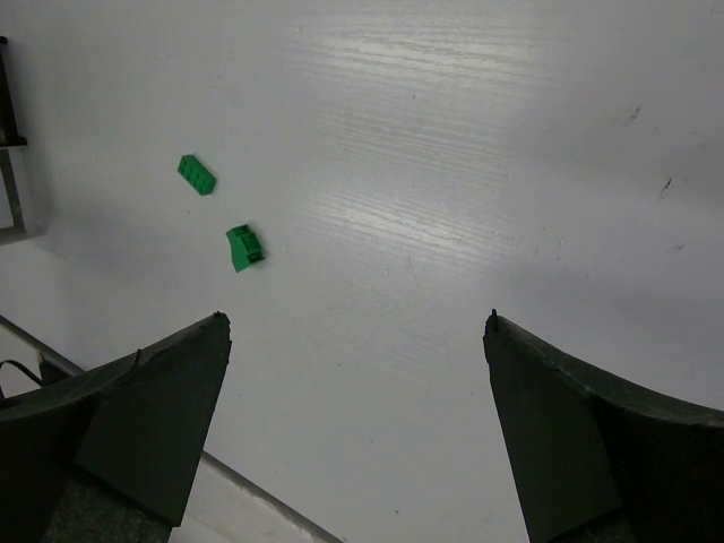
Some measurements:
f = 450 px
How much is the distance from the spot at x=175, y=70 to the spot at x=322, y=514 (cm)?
40.7 cm.
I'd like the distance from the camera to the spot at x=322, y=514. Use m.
0.419 m.
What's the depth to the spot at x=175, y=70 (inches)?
13.3 in.
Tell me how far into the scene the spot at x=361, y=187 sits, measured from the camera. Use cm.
28.6 cm.
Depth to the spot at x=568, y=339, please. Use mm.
248 mm.
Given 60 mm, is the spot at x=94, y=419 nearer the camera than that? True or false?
False.
